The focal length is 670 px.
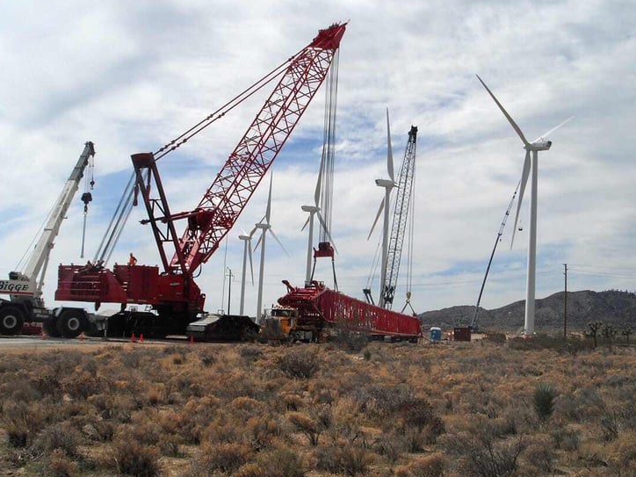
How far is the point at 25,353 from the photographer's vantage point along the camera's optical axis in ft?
84.0

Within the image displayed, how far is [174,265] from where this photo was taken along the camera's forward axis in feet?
158

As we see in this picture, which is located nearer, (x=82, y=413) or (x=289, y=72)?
(x=82, y=413)

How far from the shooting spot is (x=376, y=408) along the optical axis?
50.4ft

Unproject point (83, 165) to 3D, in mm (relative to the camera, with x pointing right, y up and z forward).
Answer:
(-18088, 5631, 51769)

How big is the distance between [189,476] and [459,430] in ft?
20.2

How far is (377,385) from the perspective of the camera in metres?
18.7

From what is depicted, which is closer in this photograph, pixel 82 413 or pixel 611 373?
pixel 82 413

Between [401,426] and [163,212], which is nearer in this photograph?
[401,426]

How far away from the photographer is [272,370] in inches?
888

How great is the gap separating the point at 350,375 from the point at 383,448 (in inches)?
400

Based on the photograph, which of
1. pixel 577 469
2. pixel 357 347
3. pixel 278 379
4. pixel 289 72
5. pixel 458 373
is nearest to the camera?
pixel 577 469

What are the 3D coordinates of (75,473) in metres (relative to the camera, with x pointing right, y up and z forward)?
(-3.60, -3.49, 10.00)

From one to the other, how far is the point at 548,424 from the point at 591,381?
30.1ft

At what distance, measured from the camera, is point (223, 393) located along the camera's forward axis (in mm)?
16762

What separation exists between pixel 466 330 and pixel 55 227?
46498 mm

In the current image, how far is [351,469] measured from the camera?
10409 mm

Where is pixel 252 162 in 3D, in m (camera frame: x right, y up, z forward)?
(-5.19, 5.99, 53.26)

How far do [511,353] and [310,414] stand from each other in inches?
1064

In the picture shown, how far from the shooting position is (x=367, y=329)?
172ft

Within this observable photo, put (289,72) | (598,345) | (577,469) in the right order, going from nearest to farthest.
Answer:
1. (577,469)
2. (598,345)
3. (289,72)

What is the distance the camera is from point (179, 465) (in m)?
11.0

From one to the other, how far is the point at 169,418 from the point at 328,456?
4.13 m
